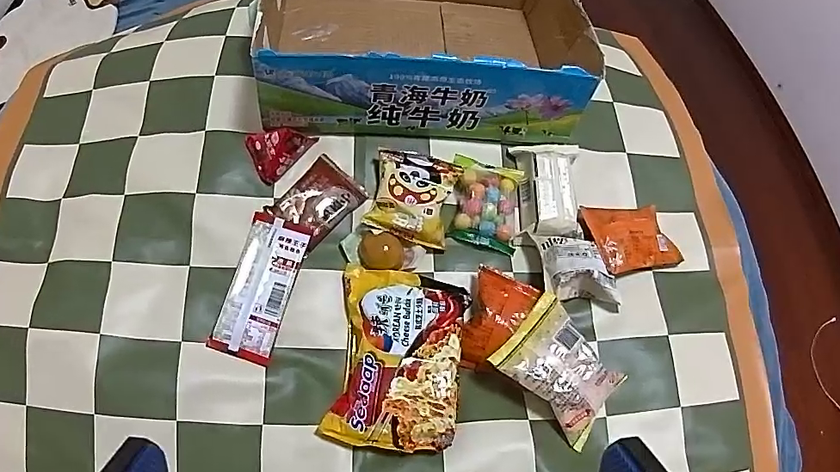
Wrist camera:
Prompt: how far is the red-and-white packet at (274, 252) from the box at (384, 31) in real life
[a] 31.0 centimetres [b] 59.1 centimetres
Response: [a]

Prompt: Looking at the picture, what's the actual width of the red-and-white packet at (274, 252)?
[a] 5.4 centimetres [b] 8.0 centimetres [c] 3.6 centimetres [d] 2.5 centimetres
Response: [a]

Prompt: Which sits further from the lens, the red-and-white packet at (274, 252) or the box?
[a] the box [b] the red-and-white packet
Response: [a]

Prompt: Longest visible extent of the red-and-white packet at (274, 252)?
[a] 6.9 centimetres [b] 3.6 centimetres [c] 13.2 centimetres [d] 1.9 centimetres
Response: [c]

